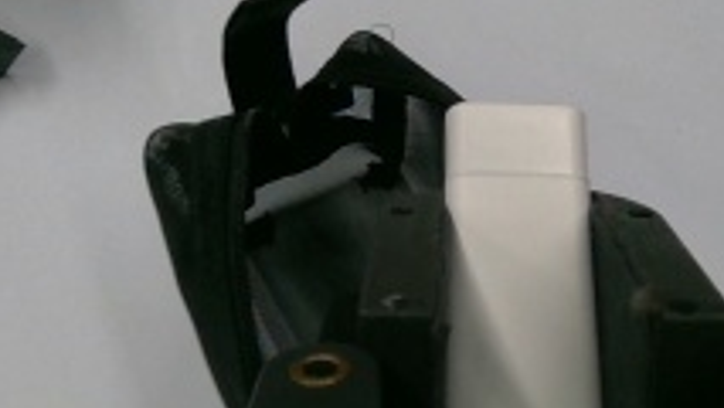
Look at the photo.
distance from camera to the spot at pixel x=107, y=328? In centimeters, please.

22 cm

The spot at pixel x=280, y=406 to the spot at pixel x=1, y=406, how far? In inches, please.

7 in

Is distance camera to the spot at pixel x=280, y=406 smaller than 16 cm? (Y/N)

Y

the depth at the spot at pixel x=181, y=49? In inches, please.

10 in

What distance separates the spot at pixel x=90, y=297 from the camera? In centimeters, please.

22 cm

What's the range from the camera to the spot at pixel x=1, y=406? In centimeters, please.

21 cm

